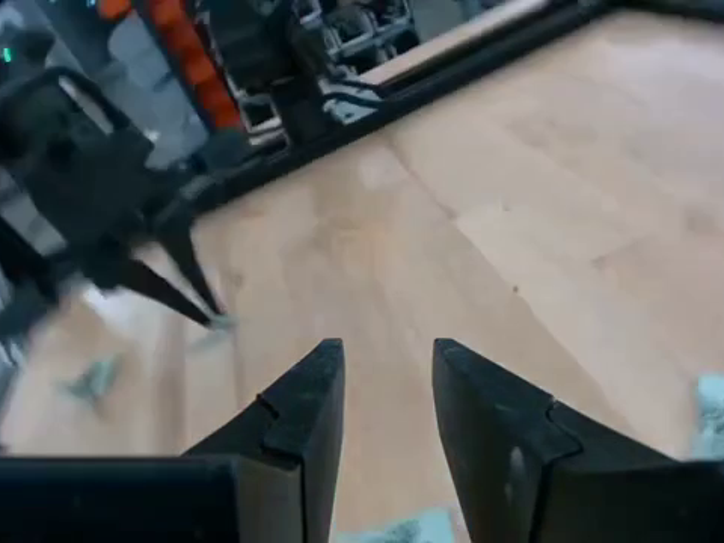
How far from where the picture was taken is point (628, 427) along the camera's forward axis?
0.733ft

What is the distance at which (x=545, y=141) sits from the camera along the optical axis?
1.349 ft

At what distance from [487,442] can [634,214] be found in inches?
11.43

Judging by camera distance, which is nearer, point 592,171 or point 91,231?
point 91,231

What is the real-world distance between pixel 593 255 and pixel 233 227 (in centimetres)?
33.4

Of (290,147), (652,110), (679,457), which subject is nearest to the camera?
(679,457)

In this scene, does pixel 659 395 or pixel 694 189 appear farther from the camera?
pixel 694 189

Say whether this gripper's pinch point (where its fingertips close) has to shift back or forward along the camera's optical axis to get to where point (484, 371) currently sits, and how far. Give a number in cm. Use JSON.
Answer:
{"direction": "back", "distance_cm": 2.1}

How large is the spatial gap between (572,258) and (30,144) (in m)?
0.312

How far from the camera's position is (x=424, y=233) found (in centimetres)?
37.8

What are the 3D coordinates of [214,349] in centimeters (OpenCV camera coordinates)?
(-11.2, 5.9, 36.4)

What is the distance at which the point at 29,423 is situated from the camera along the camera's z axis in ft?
1.240

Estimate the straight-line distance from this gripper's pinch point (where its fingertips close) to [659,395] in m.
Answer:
0.182

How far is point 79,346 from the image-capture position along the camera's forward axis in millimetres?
435

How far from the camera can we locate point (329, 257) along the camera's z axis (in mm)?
399

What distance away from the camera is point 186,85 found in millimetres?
2197

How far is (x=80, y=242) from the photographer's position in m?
0.254

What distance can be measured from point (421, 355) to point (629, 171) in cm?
20.0

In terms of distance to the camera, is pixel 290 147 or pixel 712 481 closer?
pixel 712 481

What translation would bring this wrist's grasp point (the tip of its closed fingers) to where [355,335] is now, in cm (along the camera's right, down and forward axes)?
(-1.1, 2.3, 21.5)

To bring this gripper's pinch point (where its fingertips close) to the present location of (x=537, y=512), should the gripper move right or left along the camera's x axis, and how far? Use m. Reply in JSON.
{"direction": "right", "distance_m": 0.017}

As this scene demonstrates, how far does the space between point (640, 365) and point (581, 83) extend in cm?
31.1

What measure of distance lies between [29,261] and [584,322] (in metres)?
0.545

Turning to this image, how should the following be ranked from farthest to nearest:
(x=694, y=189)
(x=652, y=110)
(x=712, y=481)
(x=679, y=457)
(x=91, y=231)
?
(x=652, y=110) > (x=694, y=189) > (x=91, y=231) > (x=679, y=457) > (x=712, y=481)

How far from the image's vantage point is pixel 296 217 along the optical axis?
1.516 feet

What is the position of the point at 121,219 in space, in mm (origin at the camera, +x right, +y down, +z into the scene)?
(-134, -29, 265)

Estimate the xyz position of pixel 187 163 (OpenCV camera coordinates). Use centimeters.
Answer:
(-10.4, -6.4, 28.6)
